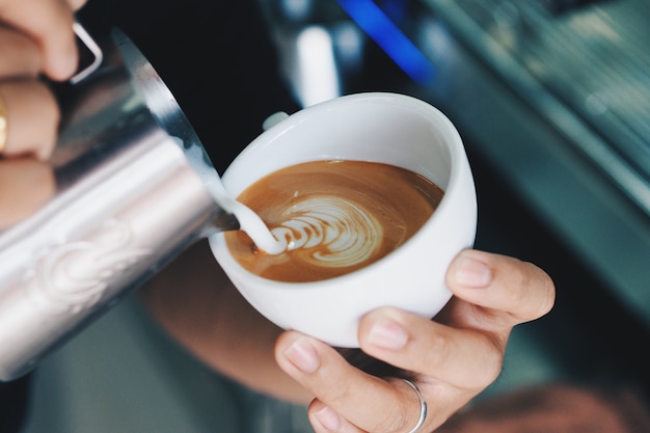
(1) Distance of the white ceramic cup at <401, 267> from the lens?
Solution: 32.2 centimetres
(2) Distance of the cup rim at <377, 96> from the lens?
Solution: 38.0 centimetres
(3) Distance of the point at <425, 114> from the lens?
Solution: 36.8 centimetres
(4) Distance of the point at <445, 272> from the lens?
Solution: 34.1 centimetres
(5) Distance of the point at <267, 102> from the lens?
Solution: 54.7 centimetres
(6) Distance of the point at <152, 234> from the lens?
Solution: 31.4 centimetres
